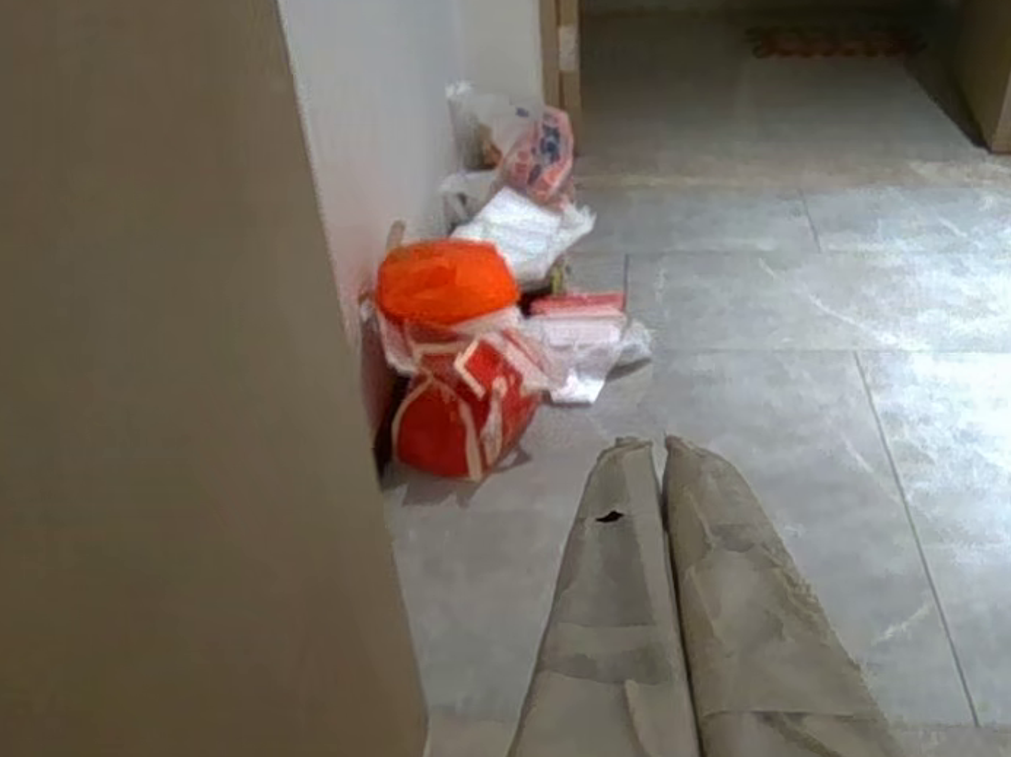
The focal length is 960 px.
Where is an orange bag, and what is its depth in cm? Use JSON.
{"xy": [447, 282], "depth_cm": 124.9}
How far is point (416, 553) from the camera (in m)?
1.285
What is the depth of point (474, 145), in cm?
204.6
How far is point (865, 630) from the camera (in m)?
1.150
